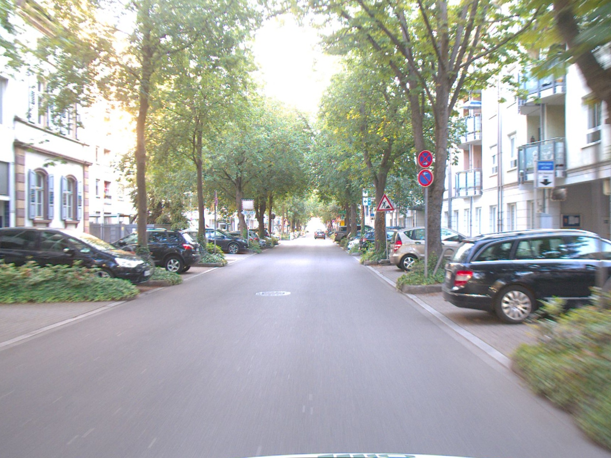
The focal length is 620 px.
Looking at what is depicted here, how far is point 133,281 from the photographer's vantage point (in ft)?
49.4

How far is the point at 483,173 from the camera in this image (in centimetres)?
3268

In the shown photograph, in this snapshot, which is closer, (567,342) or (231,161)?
(567,342)

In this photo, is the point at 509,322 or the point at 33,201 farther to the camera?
the point at 33,201

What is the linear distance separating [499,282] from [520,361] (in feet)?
11.5

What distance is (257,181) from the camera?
53170 millimetres

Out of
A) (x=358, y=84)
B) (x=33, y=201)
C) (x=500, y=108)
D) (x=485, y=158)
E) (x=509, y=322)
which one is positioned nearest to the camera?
(x=509, y=322)

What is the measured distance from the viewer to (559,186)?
22189 millimetres

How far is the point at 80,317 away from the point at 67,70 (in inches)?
266

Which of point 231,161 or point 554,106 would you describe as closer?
point 554,106

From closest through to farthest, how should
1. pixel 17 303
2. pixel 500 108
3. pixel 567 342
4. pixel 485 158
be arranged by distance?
pixel 567 342 → pixel 17 303 → pixel 500 108 → pixel 485 158

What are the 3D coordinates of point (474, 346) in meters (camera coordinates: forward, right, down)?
(7.95, 2.20, 1.46)

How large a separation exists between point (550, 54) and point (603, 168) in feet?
48.8

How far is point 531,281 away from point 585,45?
17.5 feet

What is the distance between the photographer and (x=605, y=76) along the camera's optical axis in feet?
17.4

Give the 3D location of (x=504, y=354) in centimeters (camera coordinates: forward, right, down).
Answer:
(730, 239, 143)

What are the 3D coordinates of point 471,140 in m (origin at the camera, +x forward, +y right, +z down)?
(34.28, 9.32, -4.77)

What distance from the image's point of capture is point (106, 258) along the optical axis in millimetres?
15677

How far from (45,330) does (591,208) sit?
2050 cm

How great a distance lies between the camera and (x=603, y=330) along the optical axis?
5384 millimetres

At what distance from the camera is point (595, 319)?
5346 millimetres

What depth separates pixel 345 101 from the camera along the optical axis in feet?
77.1

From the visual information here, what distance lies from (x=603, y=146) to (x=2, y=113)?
2057cm
